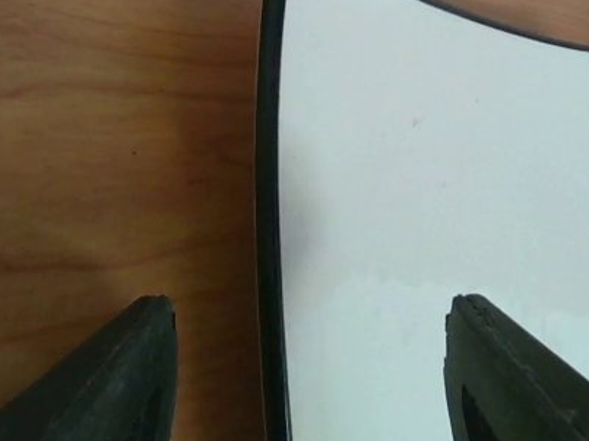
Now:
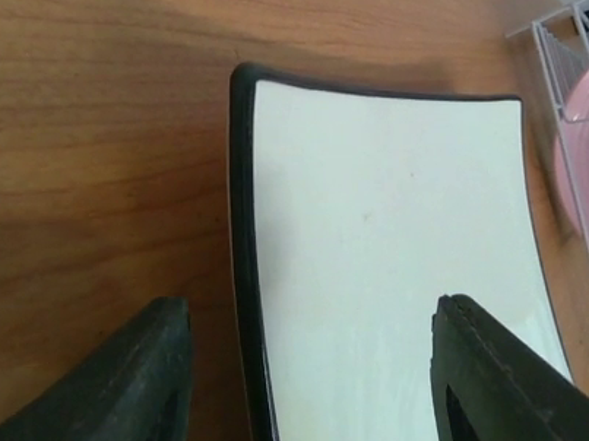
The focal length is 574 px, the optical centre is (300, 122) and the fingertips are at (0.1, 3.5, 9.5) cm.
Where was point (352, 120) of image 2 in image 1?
[411, 26]
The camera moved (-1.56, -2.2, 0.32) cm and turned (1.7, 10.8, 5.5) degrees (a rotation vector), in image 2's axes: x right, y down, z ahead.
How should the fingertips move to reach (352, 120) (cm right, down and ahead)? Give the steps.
Same point in image 1: (411, 26)
Lens distortion: small
With the camera's turn undone = (411, 26) rotated by (-1.7, -10.8, -5.5) degrees = (293, 40)
Shift in y = 40 - 120 = -80 px
Pixels from centre = 40 - 122 = -82 px
Depth = (focal length * move down - pixels from centre * move ahead) / shift = (574 * (-2.2) - (-82) * 0.32) / (-80) = (-1262.8 - (-26.24)) / (-80) = -1236.56 / (-80) = 15.5 cm
Right of the camera = (x - centre x) * depth / focal length = (352 - 300) * 15.5 / 574 = 1.4 cm
Down from the camera = (y - centre y) * depth / focal length = (120 - 122) * 15.5 / 574 = -0.1 cm
From the fingertips = (right, down, depth) - fingertips = (1.4, -0.1, 15.5) - (0.1, 3.5, 9.5) = (1.3, -3.6, 6.0) cm
Between the fingers? no
